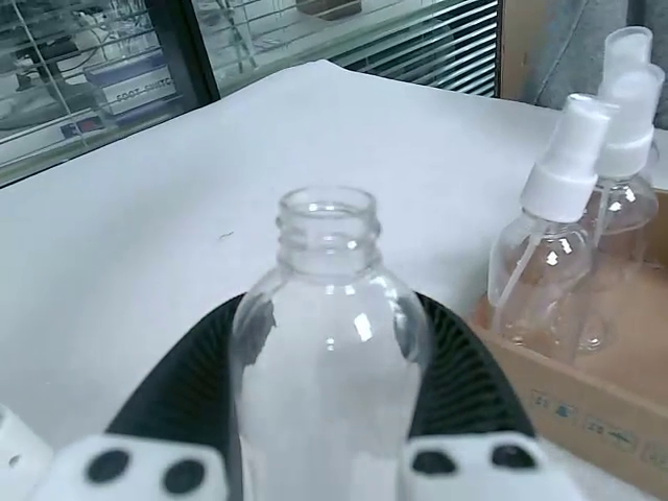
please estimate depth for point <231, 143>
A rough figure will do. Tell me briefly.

66 centimetres or so.

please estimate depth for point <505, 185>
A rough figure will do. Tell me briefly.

47 centimetres or so.

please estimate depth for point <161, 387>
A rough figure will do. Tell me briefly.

9 centimetres or so.

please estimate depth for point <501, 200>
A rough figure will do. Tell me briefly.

45 centimetres or so.

